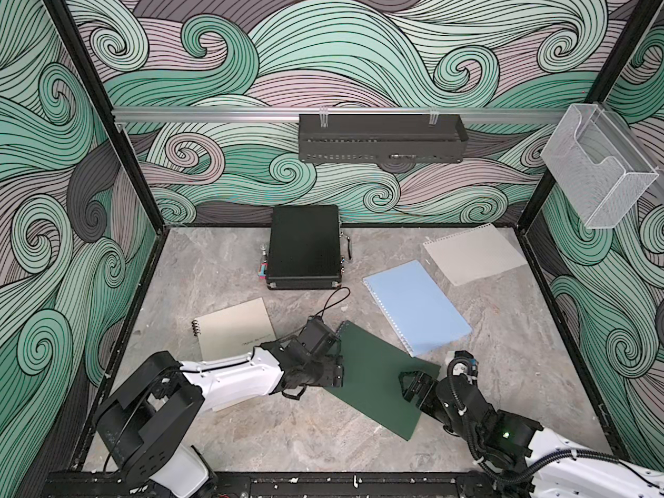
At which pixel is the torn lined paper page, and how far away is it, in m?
(469, 255), 1.165 m
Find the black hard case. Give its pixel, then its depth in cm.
(306, 240), 114.1 cm
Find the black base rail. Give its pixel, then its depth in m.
(472, 488), 0.752 m
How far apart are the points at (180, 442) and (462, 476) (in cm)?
59.3
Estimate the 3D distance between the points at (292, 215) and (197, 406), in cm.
80.9
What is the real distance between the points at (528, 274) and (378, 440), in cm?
65.9
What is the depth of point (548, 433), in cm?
57.9
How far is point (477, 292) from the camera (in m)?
1.072
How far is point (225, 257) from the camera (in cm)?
116.3
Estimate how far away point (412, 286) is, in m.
1.084
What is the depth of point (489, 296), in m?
1.063
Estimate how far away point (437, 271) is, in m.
1.121
